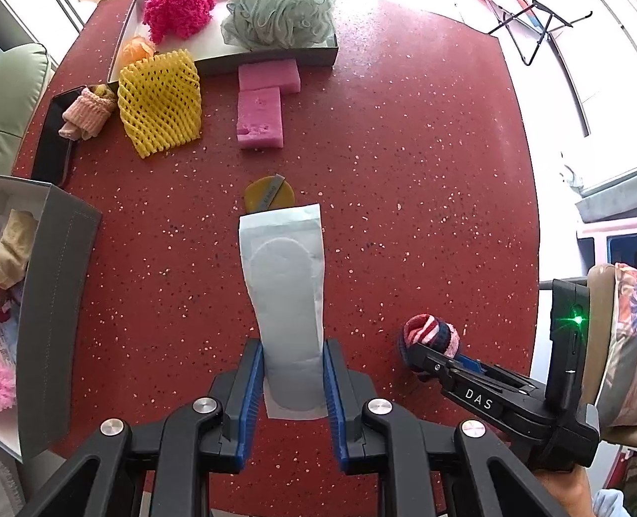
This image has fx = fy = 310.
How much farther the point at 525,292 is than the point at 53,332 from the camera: 11.2 cm.
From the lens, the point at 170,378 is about 26.6 cm away.
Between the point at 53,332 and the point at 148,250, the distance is 13.7 cm.
